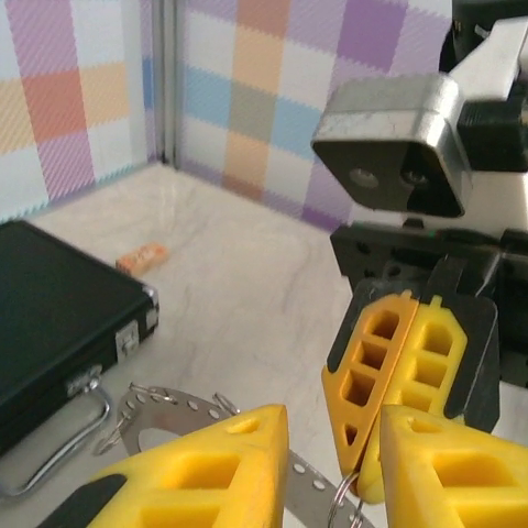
The range from the camera to the black case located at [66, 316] is 0.390 metres.
Taken left-right from the claw, the black case is located 0.240 metres left.
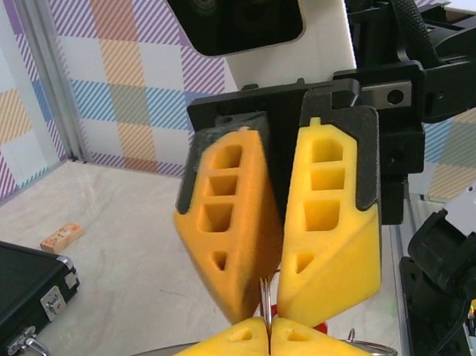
The range from the camera to the metal handle located at [31, 343] is 0.392 metres.
Taken left-right from the claw, the metal handle located at [31, 343] is located 0.269 metres left.
